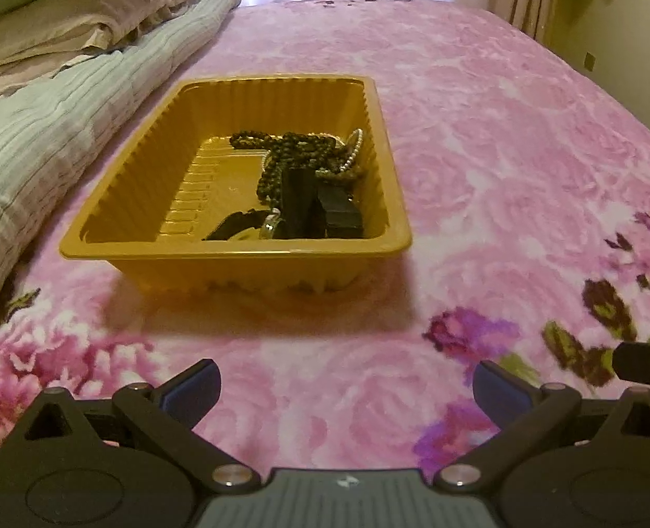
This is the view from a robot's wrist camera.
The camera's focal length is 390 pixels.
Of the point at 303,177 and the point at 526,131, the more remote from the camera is the point at 526,131.
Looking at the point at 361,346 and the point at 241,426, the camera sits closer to the point at 241,426.
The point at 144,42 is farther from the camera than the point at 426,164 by 6.5 inches.
